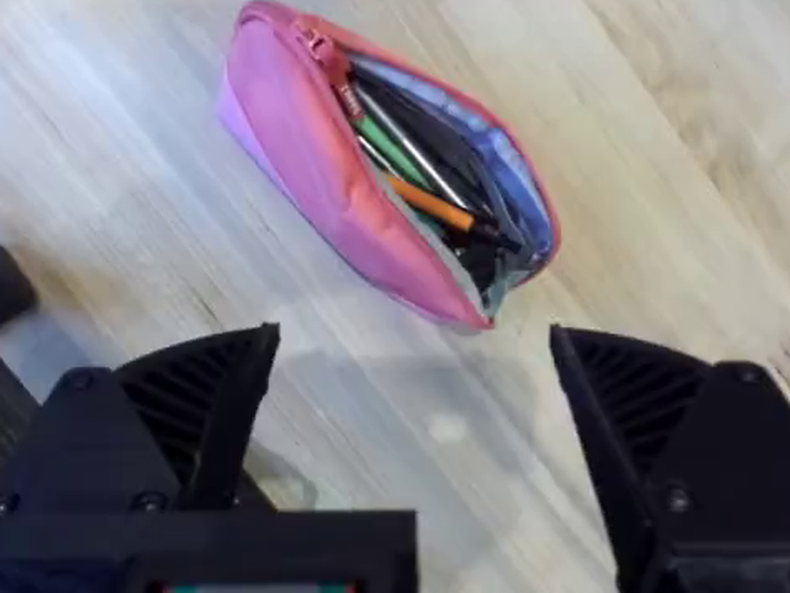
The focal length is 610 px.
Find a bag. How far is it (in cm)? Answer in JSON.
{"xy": [289, 102], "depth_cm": 32.3}
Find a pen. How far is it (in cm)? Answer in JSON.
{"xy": [425, 201], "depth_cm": 36.6}
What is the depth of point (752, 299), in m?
0.444
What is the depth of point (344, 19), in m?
0.406
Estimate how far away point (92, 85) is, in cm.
38.2
